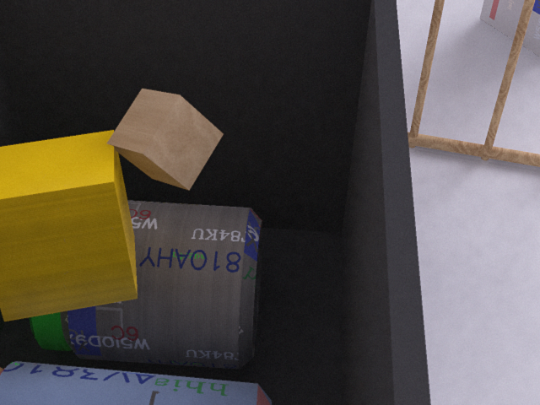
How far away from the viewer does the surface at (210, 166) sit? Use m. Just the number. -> 0.453
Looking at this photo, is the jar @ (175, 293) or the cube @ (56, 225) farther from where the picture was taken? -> jar
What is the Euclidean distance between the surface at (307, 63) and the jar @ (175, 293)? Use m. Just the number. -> 0.130
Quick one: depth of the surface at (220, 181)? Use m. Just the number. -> 0.461
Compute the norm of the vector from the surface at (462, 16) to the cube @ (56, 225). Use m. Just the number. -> 0.457
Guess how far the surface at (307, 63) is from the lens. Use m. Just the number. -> 0.399
